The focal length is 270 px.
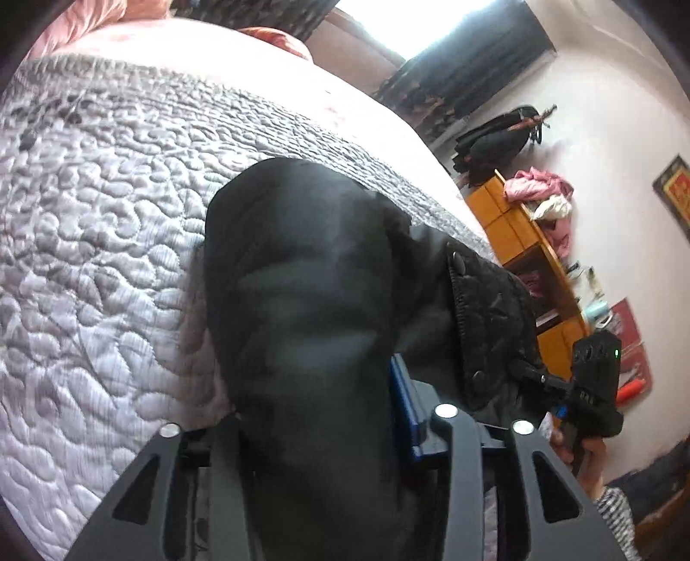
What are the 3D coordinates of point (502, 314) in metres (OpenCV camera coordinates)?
(0.137, 0.017, 0.204)

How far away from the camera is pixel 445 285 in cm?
18.3

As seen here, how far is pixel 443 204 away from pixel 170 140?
2.066 ft

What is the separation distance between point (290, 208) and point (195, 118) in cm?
24.5

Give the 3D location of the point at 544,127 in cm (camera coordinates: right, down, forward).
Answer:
(230.7, -195.1, 195.2)

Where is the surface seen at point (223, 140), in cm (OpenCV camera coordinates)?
(-13.3, -16.8, 23.0)

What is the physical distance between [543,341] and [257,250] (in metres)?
2.062

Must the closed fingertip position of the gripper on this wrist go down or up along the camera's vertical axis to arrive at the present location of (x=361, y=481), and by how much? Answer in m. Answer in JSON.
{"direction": "down", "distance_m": 0.023}

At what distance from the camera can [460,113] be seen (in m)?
2.865

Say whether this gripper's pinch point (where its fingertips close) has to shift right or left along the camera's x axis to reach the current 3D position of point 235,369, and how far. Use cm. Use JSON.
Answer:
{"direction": "left", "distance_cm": 4.2}

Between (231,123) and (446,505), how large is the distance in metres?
0.372

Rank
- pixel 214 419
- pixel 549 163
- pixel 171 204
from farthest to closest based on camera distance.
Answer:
pixel 549 163 → pixel 171 204 → pixel 214 419

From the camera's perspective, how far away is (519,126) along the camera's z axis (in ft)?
6.217

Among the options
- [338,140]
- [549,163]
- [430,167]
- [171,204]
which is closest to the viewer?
[171,204]

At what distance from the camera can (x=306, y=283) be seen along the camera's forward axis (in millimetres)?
97

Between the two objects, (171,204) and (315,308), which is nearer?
(315,308)

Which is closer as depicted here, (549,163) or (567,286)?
(567,286)

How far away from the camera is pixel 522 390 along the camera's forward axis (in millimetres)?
198

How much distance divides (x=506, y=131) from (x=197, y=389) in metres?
3.101

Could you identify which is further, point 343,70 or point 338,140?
point 343,70

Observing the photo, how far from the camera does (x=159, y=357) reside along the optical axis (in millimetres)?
118

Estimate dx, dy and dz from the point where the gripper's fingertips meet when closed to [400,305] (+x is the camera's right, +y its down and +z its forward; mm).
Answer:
(34, -29, 31)

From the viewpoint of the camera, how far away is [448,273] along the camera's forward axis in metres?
0.186

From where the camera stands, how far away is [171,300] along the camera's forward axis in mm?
137

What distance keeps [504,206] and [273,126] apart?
7.630ft

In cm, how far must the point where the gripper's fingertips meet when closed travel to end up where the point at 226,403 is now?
7.3

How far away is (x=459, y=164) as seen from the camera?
251.2cm
